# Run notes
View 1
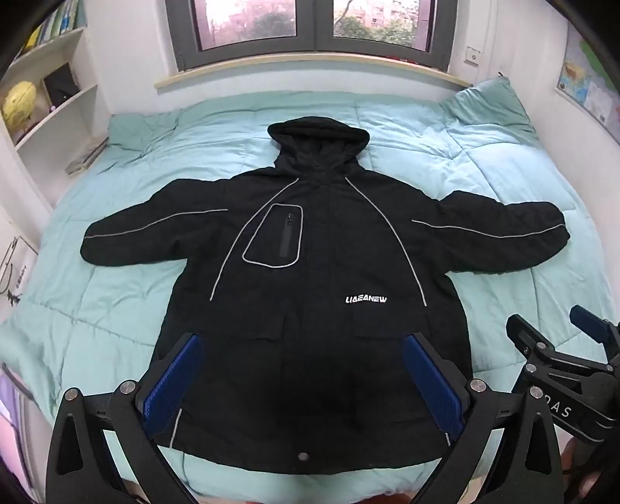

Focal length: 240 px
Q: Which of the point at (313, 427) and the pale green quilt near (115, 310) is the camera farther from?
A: the pale green quilt near (115, 310)
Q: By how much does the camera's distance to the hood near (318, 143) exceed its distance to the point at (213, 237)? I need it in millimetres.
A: 167 mm
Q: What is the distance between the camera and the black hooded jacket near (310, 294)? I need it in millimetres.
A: 398 mm
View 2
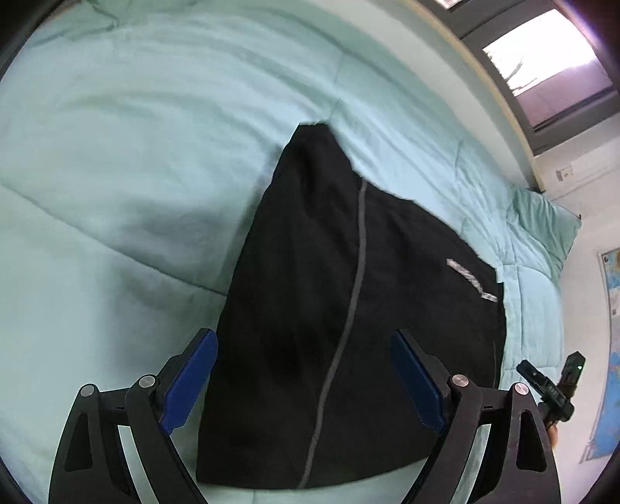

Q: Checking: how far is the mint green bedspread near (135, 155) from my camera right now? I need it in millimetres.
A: 154 mm
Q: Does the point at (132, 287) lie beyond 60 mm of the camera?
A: yes
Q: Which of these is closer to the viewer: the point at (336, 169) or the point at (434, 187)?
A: the point at (336, 169)
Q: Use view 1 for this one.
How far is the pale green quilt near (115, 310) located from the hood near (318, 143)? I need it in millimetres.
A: 662 mm
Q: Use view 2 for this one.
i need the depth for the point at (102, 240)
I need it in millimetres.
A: 132 mm
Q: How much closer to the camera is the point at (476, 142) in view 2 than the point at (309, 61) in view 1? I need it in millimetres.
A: 148 mm
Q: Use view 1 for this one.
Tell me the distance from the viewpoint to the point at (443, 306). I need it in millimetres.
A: 374 mm
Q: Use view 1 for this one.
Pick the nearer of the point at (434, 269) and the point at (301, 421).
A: the point at (301, 421)
